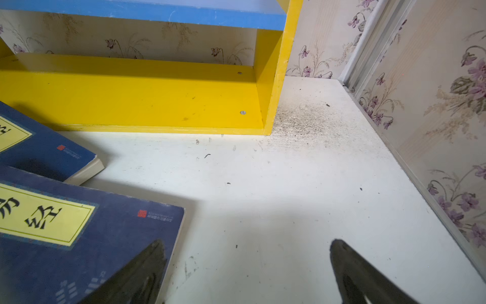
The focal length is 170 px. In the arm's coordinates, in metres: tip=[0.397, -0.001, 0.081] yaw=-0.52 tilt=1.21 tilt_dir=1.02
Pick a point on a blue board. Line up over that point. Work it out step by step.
Blue board: pixel (255, 14)
Where the gripper would land: (238, 273)
Error right in the picture ≈ 0.006 m
Error up in the picture ≈ 0.166 m
Picture right, in the arm's axes = (cos(yaw), sin(yaw)) = (cos(-0.52), sin(-0.52)) = (0.868, -0.497)
Picture up, in the arm's axes = (-sin(yaw), cos(yaw)) = (0.497, 0.868)
Move = error right * picture right + error up * picture up = 0.006 * (0.868, -0.497) + 0.166 * (0.497, 0.868) = (0.088, 0.141) m
New position = tip + move = (0.397, -0.001) + (0.088, 0.141) = (0.485, 0.140) m
Length of the move = sqrt(0.088^2 + 0.141^2) = 0.166 m
Already lined up (within 0.02 m)? 0.166 >= 0.02, so no
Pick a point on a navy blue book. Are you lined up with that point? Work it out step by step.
Navy blue book: pixel (44, 160)
Where the gripper would land: (238, 273)
Error right in the picture ≈ -0.207 m
Error up in the picture ≈ 0.090 m
Picture right, in the arm's axes = (cos(yaw), sin(yaw)) = (cos(-0.52), sin(-0.52)) = (0.868, -0.497)
Picture up, in the arm's axes = (-sin(yaw), cos(yaw)) = (0.497, 0.868)
Move = error right * picture right + error up * picture up = -0.207 * (0.868, -0.497) + 0.090 * (0.497, 0.868) = (-0.135, 0.181) m
New position = tip + move = (0.397, -0.001) + (-0.135, 0.181) = (0.262, 0.180) m
Length of the move = sqrt((-0.135)^2 + 0.181^2) = 0.226 m
Lined up (within 0.02 m)? 0.226 >= 0.02, so no
